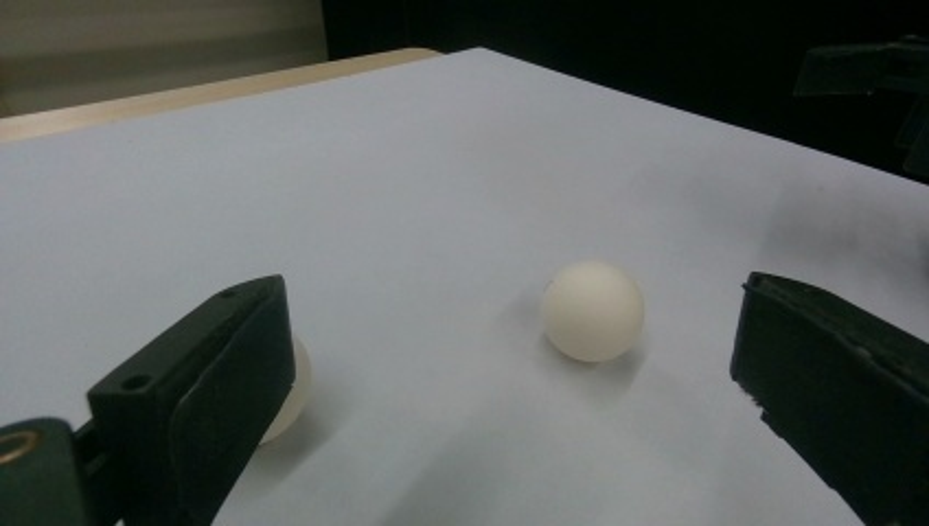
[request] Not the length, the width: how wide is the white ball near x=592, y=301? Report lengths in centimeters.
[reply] 3.8cm, roughly.
